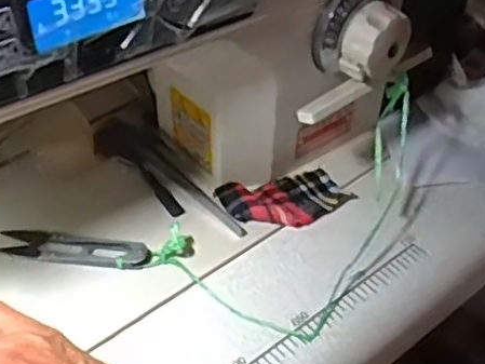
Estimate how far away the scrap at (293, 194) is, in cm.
47.8
